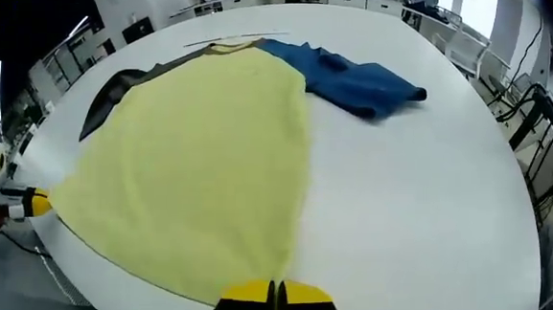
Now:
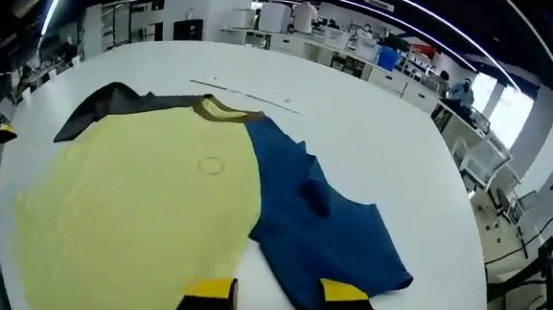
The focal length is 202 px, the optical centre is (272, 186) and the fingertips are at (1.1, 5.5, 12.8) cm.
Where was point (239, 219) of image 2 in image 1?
[292, 86]
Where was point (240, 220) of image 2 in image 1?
[293, 86]
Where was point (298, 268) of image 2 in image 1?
[347, 96]
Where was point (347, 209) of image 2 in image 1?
[357, 64]
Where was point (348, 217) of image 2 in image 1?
[361, 69]
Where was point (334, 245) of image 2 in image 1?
[361, 80]
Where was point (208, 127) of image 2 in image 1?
[227, 57]
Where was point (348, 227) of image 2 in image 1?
[364, 72]
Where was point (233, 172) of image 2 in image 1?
[267, 68]
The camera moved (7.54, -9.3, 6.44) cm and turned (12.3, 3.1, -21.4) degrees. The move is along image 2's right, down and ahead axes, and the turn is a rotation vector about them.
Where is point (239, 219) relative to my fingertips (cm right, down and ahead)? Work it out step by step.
Same point in image 1: (292, 86)
Lens distortion: too large to triangulate
Depth by eye ≈ 17.8 cm
Right of the camera = (x - centre x) · depth / focal length = (239 - 272) · 17.8 / 202 = -2.9 cm
Down from the camera = (y - centre y) · depth / focal length = (219 - 186) · 17.8 / 202 = 2.9 cm
From the fingertips = (right, down, depth) - fingertips = (-2.9, 2.9, 17.8) - (1.1, 5.5, 12.8) = (-4.0, -2.6, 5.0) cm
If I closed now, would that point be between the fingertips? no
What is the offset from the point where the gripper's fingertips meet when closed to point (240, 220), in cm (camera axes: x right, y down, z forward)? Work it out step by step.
Same point in image 1: (293, 86)
Lens distortion: too large to triangulate
Depth by eye ≈ 17.8 cm
Right of the camera = (x - centre x) · depth / focal length = (240 - 272) · 17.8 / 202 = -2.8 cm
Down from the camera = (y - centre y) · depth / focal length = (220 - 186) · 17.8 / 202 = 3.0 cm
From the fingertips = (right, down, depth) - fingertips = (-2.8, 3.0, 17.8) - (1.1, 5.5, 12.8) = (-3.9, -2.5, 5.0) cm
If I closed now, would that point be between the fingertips? no
